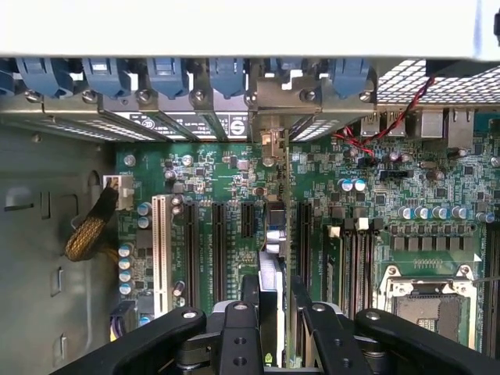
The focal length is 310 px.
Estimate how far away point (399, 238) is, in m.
0.22
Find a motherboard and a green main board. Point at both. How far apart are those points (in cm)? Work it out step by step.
Motherboard: at (387, 226), depth ≈ 22.8 cm
Green main board: at (318, 163), depth ≈ 22.5 cm
Offset across the image ≈ 7.0 cm
Depth offset = 22.8 - 22.5 = 0.3 cm
Distance = sqrt(offset across the image^2 + depth offset^2) = sqrt(7.0^2 + 0.3^2) = 7.0 cm
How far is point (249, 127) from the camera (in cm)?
16.3
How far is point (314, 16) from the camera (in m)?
0.07
